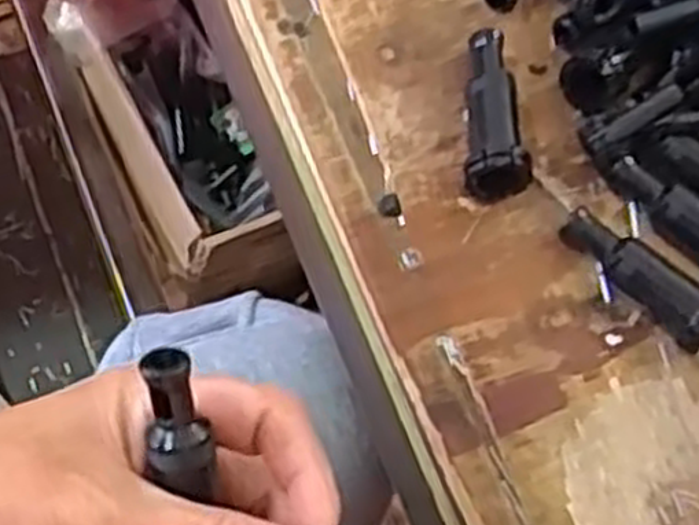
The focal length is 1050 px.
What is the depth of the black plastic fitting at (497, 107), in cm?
39.6
